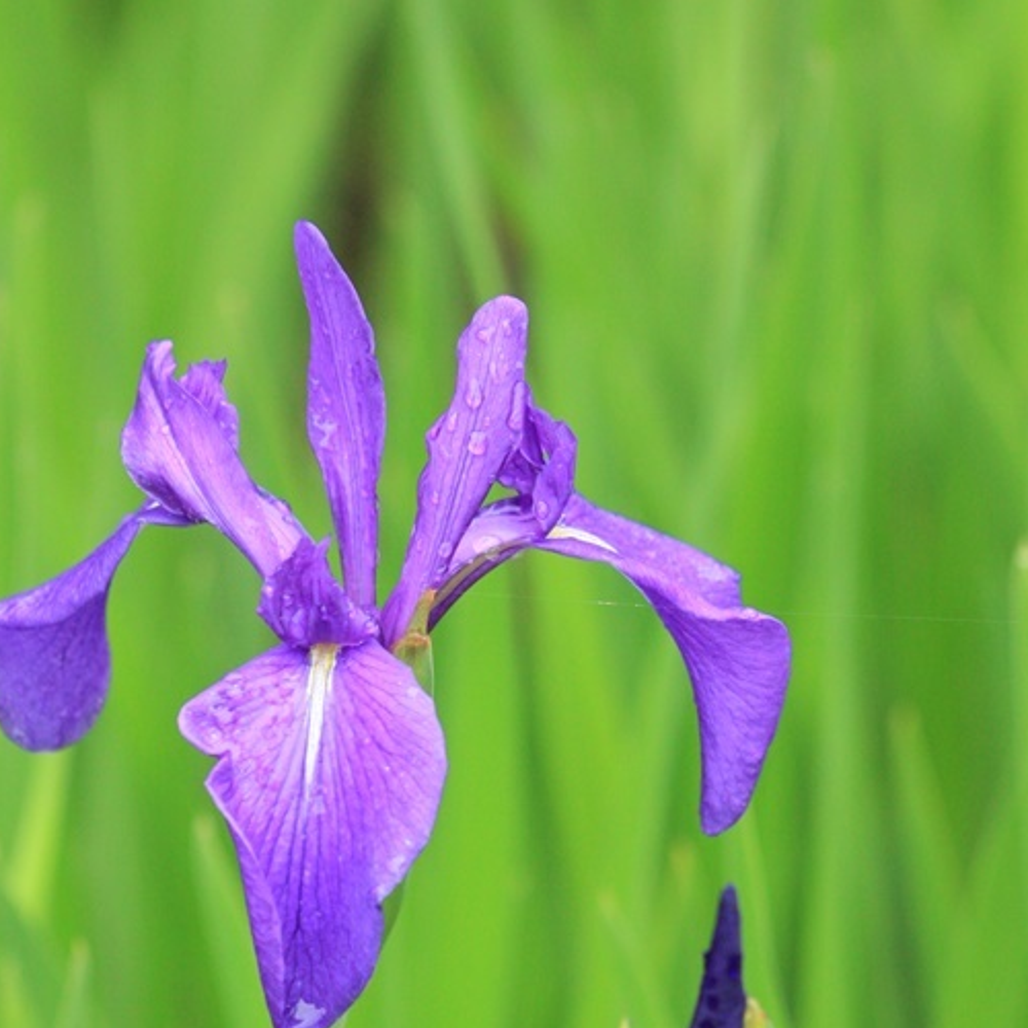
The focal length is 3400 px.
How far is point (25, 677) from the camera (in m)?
0.426
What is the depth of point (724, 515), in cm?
67.6
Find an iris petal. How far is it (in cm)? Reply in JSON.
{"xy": [321, 813], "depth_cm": 37.0}
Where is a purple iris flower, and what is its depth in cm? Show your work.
Pixel: (348, 650)
Opposite edges: (21, 743), (644, 527)
Size in pixels = √((644 − 21)² + (743 − 527)²) = 659 px
Physical size ≈ 7.9 cm
Distance = focal length × physical size / size in pixels = 3400 × 7.9 / 659 = 40.8 cm
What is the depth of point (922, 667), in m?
0.718
